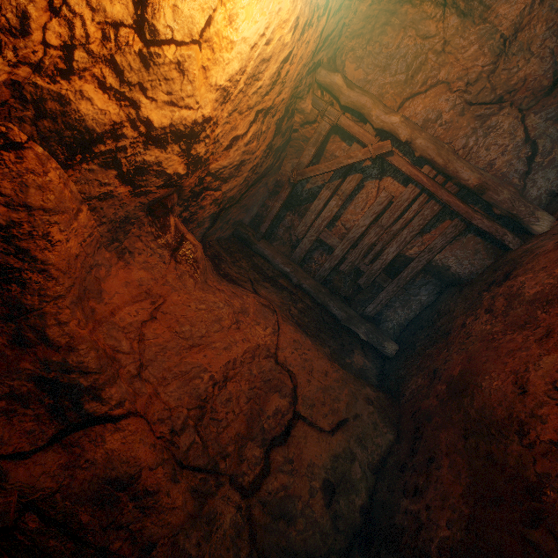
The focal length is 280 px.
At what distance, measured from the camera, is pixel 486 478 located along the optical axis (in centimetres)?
256

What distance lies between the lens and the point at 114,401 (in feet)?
8.39

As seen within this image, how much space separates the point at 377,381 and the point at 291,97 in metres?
5.56

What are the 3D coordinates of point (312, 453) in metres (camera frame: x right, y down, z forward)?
(0.43, 2.29, 3.69)

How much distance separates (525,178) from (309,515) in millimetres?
6288

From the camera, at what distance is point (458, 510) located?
101 inches

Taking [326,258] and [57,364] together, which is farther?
[326,258]

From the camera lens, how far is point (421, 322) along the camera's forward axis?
606 cm

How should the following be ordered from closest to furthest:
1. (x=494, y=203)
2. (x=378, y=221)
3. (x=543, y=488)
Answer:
1. (x=543, y=488)
2. (x=494, y=203)
3. (x=378, y=221)

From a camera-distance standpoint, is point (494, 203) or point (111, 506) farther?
point (494, 203)

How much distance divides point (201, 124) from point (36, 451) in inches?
138

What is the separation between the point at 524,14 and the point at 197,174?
17.7 feet

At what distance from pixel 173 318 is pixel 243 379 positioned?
126 centimetres

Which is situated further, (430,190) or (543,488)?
(430,190)

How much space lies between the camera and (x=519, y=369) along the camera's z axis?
2.79 meters

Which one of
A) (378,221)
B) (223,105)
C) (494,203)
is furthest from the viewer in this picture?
(378,221)

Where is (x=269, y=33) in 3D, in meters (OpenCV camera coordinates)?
(-0.11, -2.82, 3.24)

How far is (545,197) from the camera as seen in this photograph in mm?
4928

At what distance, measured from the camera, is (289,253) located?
699 cm

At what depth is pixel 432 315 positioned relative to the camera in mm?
5701

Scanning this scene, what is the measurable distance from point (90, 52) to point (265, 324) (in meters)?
3.80

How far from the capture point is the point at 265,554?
9.50ft

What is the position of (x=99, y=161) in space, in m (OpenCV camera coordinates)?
(-1.73, -1.13, 2.71)
